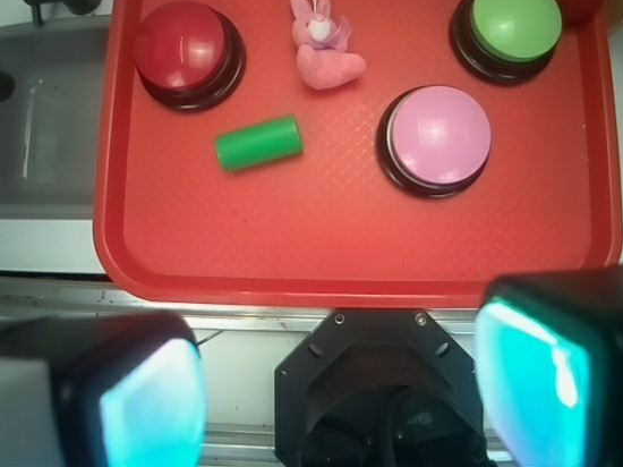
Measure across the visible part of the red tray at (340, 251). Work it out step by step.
Real size ≈ 40.7 cm
Edges: (102, 118), (614, 123)
Size in the image = sqrt((614 - 102)^2 + (123 - 118)^2) = 512 px
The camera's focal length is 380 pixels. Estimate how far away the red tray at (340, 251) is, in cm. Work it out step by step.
Depth = focal length * real size / size in the image = 380 * 40.7 / 512 = 30.2 cm
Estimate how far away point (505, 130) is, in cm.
30.2
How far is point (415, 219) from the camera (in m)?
0.296
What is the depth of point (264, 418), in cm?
28.3
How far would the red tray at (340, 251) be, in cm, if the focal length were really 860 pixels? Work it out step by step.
Depth = focal length * real size / size in the image = 860 * 40.7 / 512 = 68.4 cm
